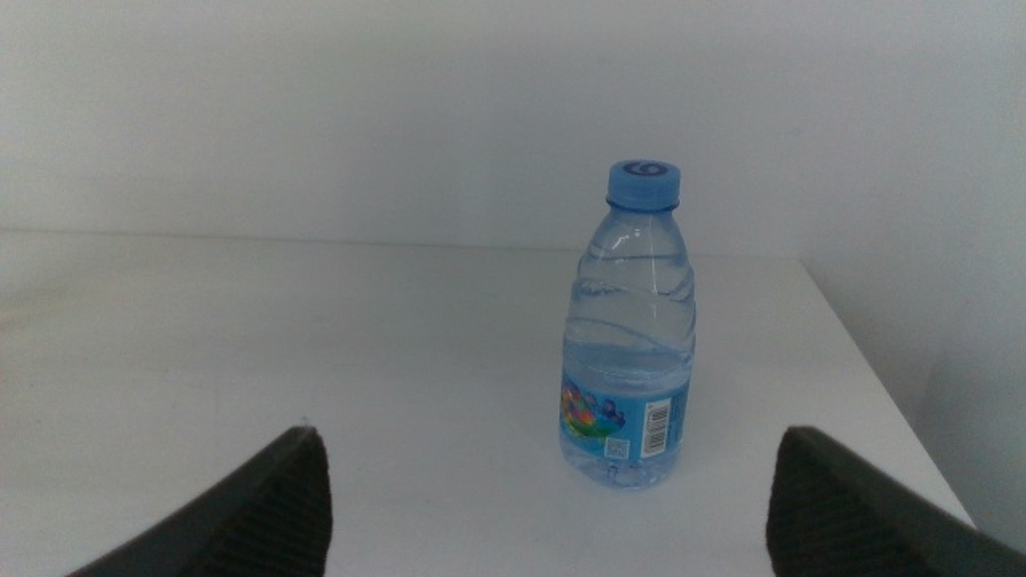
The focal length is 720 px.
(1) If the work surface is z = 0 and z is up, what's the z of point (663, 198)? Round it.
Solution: 6 inches.
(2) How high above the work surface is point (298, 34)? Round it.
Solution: 7 inches.
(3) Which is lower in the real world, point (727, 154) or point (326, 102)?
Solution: Point (727, 154).
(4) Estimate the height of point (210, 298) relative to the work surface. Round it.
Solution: 0 inches.
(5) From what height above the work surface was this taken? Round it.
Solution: 11 inches.
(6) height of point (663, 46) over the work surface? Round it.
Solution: 7 inches.
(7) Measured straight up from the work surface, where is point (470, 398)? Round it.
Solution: 0 inches.
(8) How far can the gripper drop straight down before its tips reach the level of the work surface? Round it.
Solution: 7 inches.
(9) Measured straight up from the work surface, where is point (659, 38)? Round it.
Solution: 7 inches.
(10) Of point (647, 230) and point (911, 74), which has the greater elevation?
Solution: Point (911, 74).
